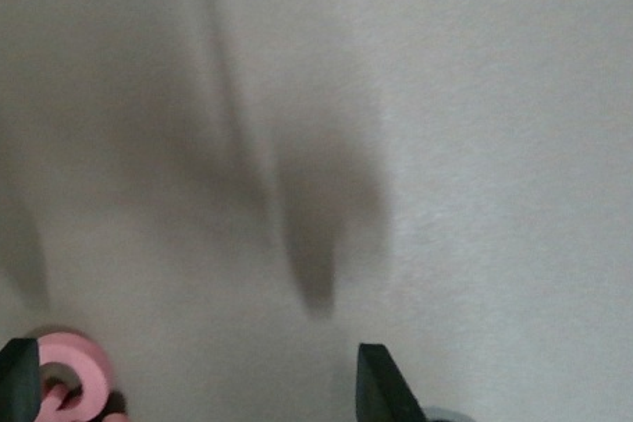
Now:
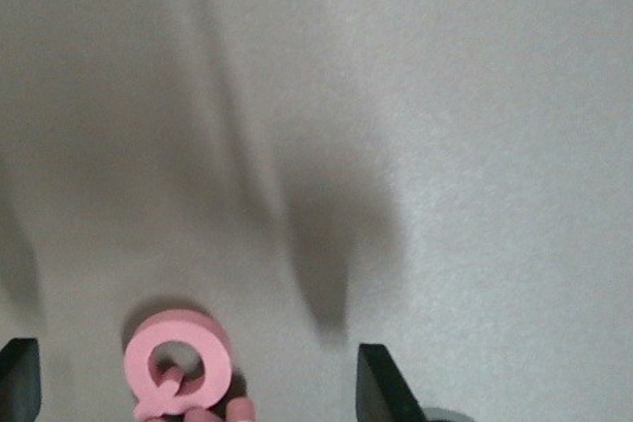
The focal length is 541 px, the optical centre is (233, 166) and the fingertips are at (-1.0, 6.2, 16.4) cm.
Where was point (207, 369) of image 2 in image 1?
[86, 389]
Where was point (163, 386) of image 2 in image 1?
[46, 401]
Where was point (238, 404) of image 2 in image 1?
[112, 420]
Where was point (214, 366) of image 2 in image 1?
[94, 387]
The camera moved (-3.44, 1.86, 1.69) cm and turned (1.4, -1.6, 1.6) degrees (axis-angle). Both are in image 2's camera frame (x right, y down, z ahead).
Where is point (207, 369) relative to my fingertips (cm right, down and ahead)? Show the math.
Match in image 1: (86, 389)
Lens distortion: small
Without the rotation = (86, 389) rotated by (-1.4, 1.6, -1.6) degrees = (107, 407)
Disparity in x = 107 - 207 = -100 px
Pixels from centre = 107 - 233 = -126 px
Depth = (focal length × move right - pixels from centre × move ahead) / disparity = (541 × (-3.44) - (-126) × 1.69) / (-100) = (-1861.04 - (-212.94)) / (-100) = -1648.1 / (-100) = 16.5 cm
Right of the camera = (x - centre x) × depth / focal length = (207 - 233) × 16.5 / 541 = -0.8 cm
Down from the camera = (y - centre y) × depth / focal length = (369 - 166) × 16.5 / 541 = 6.2 cm
From the fingertips = (right, down, depth) - fingertips = (-0.8, 6.2, 16.5) - (-1.0, 6.2, 16.4) = (0.2, 0.0, 0.1) cm
Between the fingers? yes
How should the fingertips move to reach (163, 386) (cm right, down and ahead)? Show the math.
Match in image 1: (46, 401)
Lens distortion: small
Without the rotation = (46, 401) rotated by (-1.4, 1.6, -1.6) degrees = (68, 420)
Disparity in x = 68 - 163 = -95 px
Pixels from centre = 68 - 233 = -165 px
Depth = (focal length × move right - pixels from centre × move ahead) / disparity = (541 × (-3.44) - (-165) × 1.69) / (-95) = (-1861.04 - (-278.85)) / (-95) = -1582.19 / (-95) = 16.7 cm
Right of the camera = (x - centre x) × depth / focal length = (163 - 233) × 16.7 / 541 = -2.2 cm
Down from the camera = (y - centre y) × depth / focal length = (386 - 166) × 16.7 / 541 = 6.8 cm
From the fingertips = (right, down, depth) - fingertips = (-2.2, 6.8, 16.7) - (-1.0, 6.2, 16.4) = (-1.2, 0.6, 0.3) cm
Between the fingers? yes
